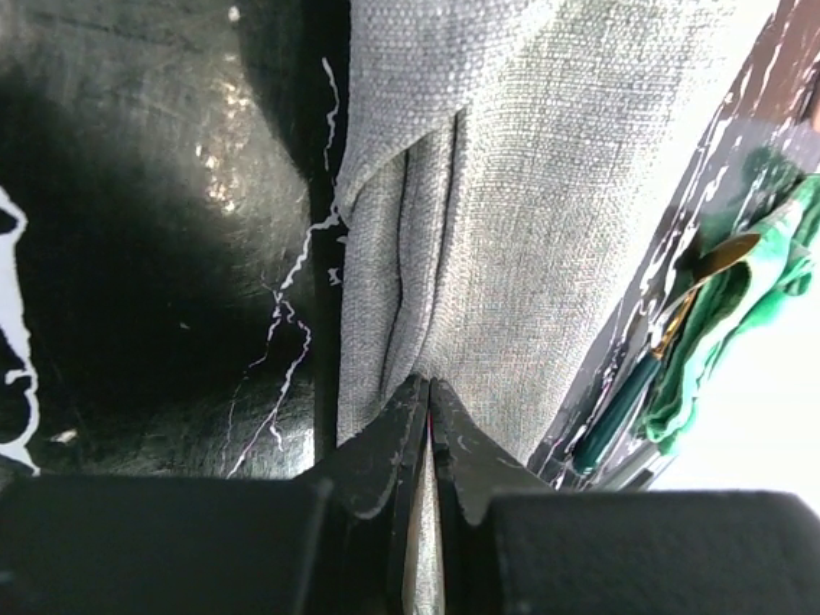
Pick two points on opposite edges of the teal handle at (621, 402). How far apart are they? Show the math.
Real size ≈ 8.4 cm
Opposite edges: (576, 471), (653, 355)
Apparent size = √((653 − 576)² + (471 − 355)²) = 139 px
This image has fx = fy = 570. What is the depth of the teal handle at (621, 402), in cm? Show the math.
Distance = focal length × real size / apparent size = 570 × 8.4 / 139 = 34.4 cm
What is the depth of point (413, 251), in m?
0.120
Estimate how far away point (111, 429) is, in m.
0.096
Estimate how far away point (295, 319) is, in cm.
11.7
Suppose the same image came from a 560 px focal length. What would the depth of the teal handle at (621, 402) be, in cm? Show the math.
Distance = focal length × real size / apparent size = 560 × 8.4 / 139 = 33.8 cm
